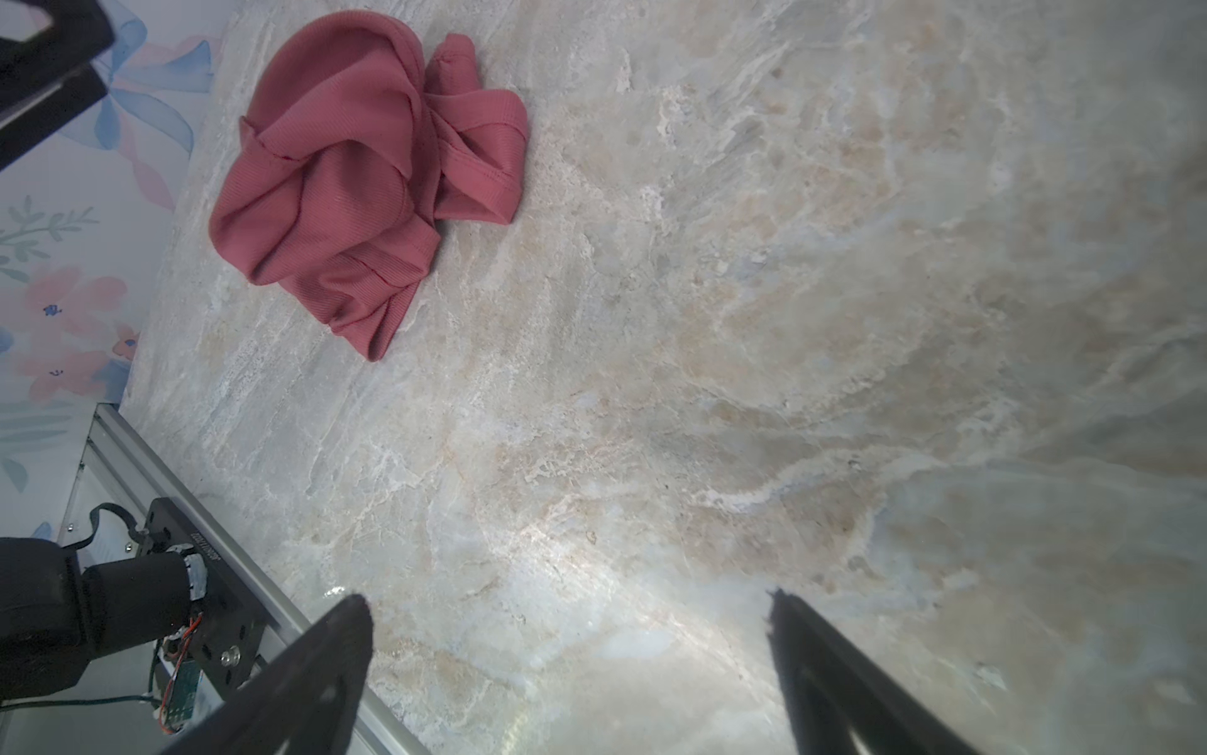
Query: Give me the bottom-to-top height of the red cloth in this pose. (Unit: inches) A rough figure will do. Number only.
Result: 4
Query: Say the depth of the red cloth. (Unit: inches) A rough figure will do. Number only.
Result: 9
